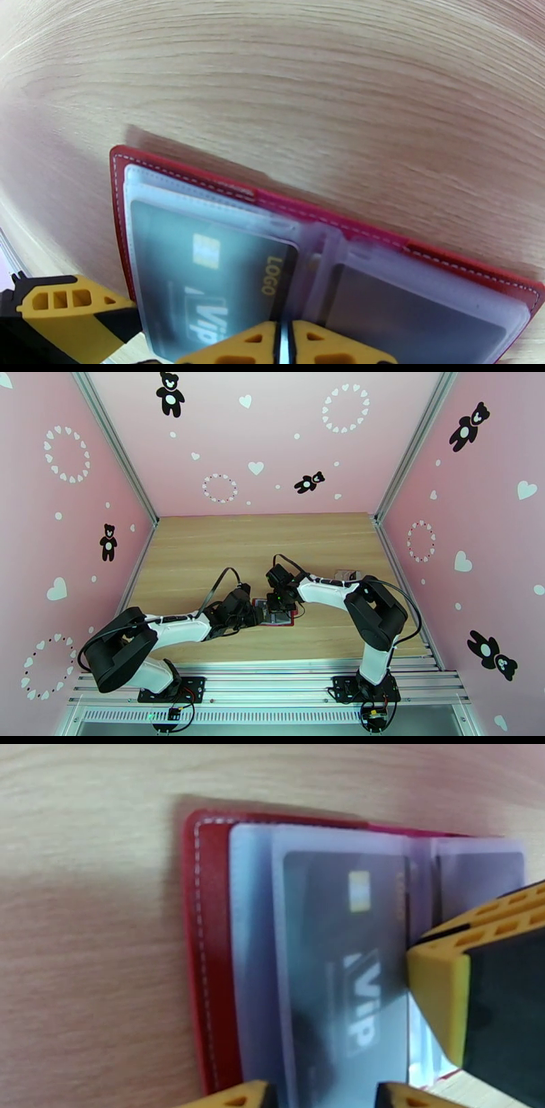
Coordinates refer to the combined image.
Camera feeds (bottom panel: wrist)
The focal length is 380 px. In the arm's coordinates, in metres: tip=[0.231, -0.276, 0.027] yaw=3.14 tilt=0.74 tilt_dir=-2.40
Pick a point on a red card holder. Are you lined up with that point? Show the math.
Red card holder: pixel (204, 945)
Spot straight below the gripper: (305, 1080)
Offset right in the image ≈ -0.025 m
Offset up in the image ≈ 0.040 m
Image right, in the arm's axes = (cos(yaw), sin(yaw)) = (cos(3.14), sin(3.14)) = (-1.000, 0.002)
Image up, in the arm's axes = (-sin(yaw), cos(yaw)) = (-0.002, -1.000)
Move = offset right * image right + offset up * image up = -0.025 * (-1.000, 0.002) + 0.040 * (-0.002, -1.000) = (0.025, -0.040) m
New position = tip + move = (0.231, -0.276) + (0.025, -0.040) = (0.256, -0.316) m
Length of the move = sqrt(0.025^2 + (-0.040)^2) = 0.047 m
Lined up (within 0.02 m)? 0.047 >= 0.02, so no
